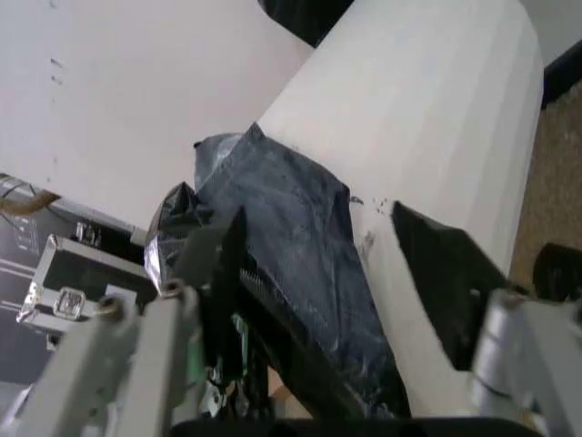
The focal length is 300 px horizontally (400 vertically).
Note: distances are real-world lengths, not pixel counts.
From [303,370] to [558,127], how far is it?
1.773ft

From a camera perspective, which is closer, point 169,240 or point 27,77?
point 169,240

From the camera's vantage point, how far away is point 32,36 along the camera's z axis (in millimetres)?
452

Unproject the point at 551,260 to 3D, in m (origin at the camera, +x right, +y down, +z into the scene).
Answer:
(0.377, 0.042, 0.417)

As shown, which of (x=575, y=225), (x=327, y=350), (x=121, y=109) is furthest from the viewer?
(x=121, y=109)

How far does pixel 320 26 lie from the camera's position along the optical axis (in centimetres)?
36.0

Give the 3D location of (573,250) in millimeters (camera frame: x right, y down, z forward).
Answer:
(392, 30, 402)

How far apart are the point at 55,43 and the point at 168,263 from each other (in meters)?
0.50

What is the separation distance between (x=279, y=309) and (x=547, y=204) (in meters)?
0.50

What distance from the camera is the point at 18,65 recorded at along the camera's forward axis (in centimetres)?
48.6

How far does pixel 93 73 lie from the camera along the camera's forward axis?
489mm

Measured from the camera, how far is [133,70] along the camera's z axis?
481 millimetres

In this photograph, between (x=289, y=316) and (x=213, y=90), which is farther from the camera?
(x=213, y=90)

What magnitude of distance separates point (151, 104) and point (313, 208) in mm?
482

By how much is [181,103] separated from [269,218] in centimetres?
44.2

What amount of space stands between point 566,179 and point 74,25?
744 millimetres

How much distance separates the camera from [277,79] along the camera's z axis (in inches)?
18.82

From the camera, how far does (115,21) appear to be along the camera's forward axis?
428mm

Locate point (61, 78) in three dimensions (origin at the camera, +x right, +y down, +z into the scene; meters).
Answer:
(-0.386, -0.182, 0.500)

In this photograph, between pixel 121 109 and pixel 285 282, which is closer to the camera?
pixel 285 282

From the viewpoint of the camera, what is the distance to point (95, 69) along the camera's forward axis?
0.48 meters

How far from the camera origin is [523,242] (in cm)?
45.4

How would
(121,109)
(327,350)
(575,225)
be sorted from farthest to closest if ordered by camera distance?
(121,109) > (575,225) > (327,350)
